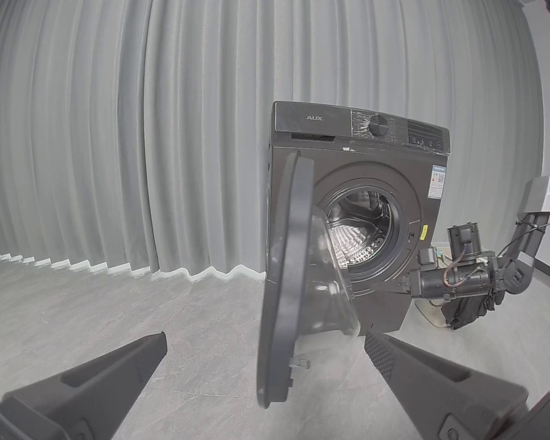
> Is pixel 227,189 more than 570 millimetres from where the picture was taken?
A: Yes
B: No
A
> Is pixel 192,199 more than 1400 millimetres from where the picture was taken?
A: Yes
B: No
B
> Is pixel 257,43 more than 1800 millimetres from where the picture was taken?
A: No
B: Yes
A
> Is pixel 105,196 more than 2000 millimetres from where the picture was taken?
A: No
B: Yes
A
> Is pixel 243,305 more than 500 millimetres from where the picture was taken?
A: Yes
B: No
A
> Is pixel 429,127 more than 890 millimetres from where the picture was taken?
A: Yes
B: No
B
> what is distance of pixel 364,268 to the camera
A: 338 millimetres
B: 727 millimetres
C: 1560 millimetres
B
